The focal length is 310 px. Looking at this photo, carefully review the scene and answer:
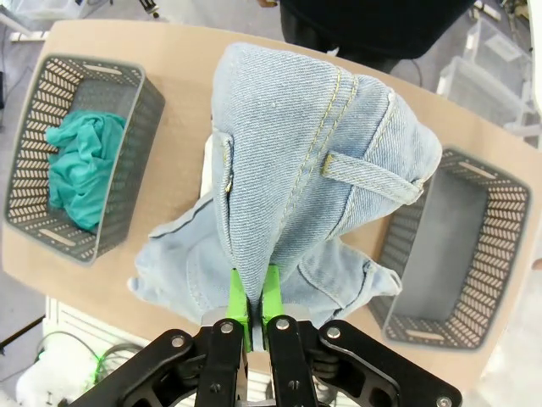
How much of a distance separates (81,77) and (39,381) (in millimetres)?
679

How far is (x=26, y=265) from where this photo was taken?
1.723 feet

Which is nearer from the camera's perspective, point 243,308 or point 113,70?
point 243,308

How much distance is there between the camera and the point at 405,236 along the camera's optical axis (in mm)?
437

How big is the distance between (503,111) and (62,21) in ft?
6.40

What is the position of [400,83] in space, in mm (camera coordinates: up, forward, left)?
(232, 499, -238)

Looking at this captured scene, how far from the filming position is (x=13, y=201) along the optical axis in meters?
0.41

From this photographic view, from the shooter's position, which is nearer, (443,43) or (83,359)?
(83,359)

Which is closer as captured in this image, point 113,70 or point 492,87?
point 113,70

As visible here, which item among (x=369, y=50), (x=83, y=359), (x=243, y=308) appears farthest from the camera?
(x=83, y=359)

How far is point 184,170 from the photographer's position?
1.675 feet

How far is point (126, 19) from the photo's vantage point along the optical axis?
1.29 metres

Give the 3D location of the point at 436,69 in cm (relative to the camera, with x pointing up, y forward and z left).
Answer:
(74.3, 135.1, -87.5)

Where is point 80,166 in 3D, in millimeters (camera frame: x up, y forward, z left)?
(73, 439, 316)

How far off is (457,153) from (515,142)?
28.8 centimetres

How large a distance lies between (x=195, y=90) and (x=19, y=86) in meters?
1.72

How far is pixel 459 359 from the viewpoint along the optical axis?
0.55m

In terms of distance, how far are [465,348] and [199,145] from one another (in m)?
0.57

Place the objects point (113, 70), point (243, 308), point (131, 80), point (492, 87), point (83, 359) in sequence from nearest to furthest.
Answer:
point (243, 308) → point (113, 70) → point (131, 80) → point (83, 359) → point (492, 87)

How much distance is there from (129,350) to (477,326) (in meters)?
0.79

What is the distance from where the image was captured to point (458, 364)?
549 millimetres

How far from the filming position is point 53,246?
401 mm

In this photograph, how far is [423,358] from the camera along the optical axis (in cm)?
54.5
